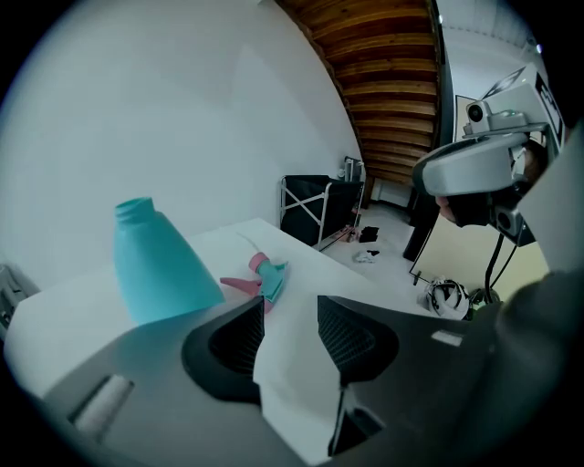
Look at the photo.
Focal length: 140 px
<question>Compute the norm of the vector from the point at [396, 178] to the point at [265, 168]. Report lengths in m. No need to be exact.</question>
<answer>2.7m</answer>
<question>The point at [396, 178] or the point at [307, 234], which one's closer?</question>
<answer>Should be the point at [307, 234].</answer>
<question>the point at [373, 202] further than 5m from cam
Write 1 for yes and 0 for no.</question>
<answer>0</answer>
